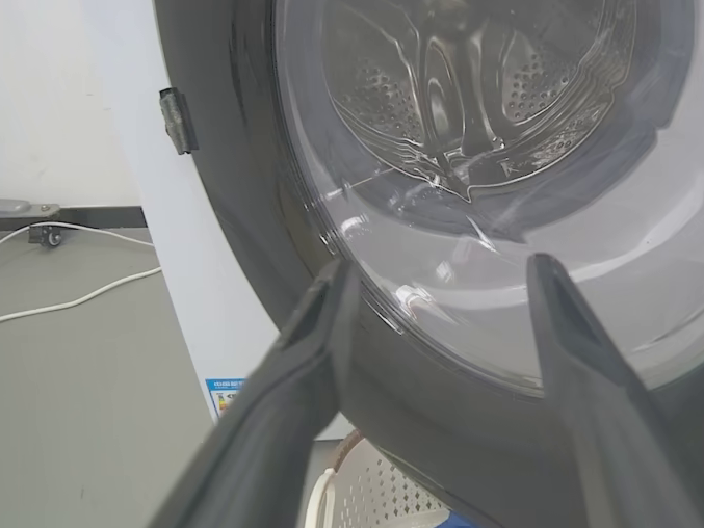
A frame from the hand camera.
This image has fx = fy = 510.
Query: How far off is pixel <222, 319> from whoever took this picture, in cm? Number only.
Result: 55.4
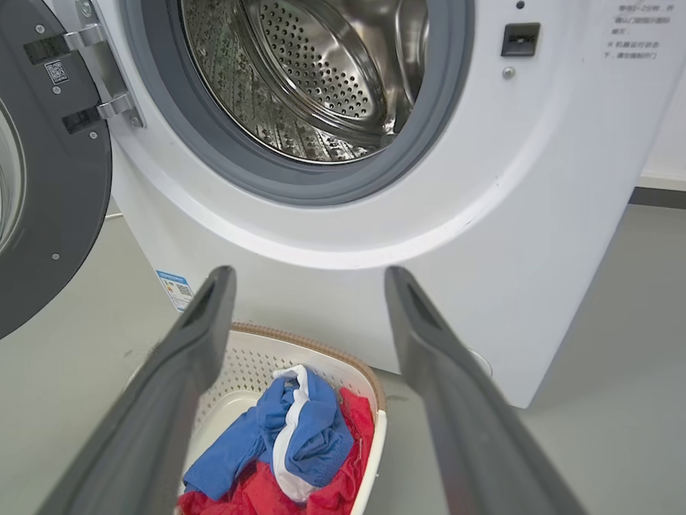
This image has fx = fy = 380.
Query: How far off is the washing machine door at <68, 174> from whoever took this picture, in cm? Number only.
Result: 39.0
